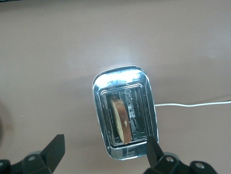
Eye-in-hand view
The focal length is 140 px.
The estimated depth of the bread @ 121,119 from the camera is 31.6 cm.
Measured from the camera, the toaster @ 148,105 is 36.7 cm away.
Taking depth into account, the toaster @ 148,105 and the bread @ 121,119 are 9.3 cm apart.
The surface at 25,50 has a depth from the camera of 51.9 cm.
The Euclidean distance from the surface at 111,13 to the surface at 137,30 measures 11.4 cm.
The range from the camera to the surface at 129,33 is 52.0 cm.
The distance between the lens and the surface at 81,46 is 52.1 cm.
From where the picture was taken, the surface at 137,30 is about 51.9 cm away.
